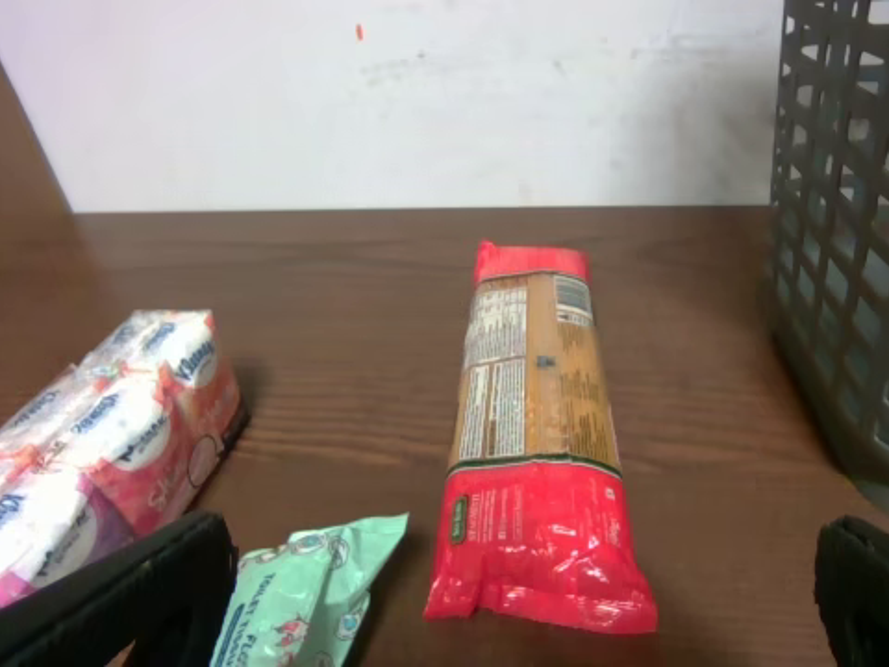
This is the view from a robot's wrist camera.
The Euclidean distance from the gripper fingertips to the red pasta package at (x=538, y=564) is 6.3 in.
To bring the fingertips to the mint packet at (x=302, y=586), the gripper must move 3.1 in to the left, 4.1 in down and 3.3 in forward.
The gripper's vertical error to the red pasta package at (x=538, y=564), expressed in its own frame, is 4.7 in down.
